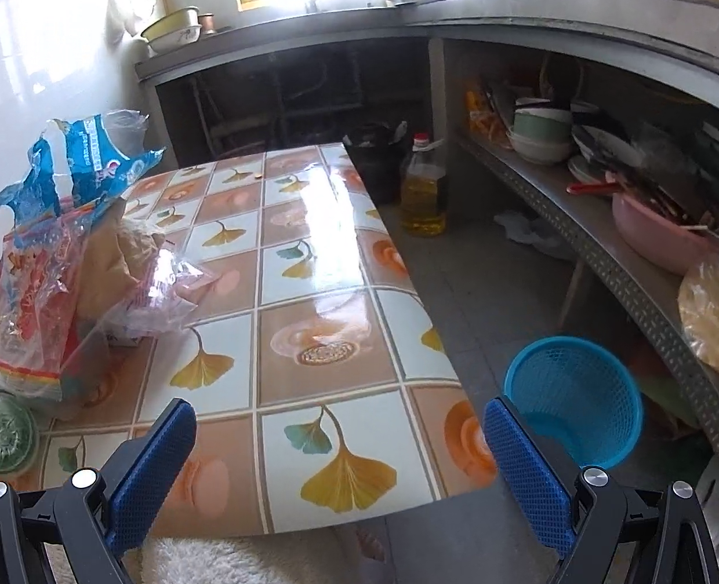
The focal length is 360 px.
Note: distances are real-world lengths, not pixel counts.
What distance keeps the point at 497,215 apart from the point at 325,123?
0.81 m

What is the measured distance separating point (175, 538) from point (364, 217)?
0.35 meters

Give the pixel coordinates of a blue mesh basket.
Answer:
(573, 400)

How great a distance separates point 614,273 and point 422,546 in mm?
555

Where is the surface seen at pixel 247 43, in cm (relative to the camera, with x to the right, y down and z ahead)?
(-36.2, -84.1, 94.9)

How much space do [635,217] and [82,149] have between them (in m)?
0.72

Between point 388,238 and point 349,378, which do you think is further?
point 388,238

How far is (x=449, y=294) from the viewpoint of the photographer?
980 mm

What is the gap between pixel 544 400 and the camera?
60.9 cm

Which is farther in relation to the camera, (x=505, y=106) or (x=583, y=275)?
(x=505, y=106)

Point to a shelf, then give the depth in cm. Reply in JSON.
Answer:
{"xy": [640, 284], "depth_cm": 42.0}

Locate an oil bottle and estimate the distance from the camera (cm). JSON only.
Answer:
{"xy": [422, 192], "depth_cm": 111.7}

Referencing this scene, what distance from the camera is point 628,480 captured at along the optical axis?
506 mm

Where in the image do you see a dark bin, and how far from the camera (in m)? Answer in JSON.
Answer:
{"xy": [376, 157], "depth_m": 1.240}

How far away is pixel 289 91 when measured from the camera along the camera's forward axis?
132.6 cm

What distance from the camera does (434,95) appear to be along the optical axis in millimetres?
1015

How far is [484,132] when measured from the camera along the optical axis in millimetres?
891

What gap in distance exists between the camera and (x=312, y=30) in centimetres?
95.1

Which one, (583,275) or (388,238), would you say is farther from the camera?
(583,275)

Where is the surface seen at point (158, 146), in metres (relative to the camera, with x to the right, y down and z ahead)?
(-0.727, -0.544, 1.082)

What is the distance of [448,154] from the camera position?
1048mm
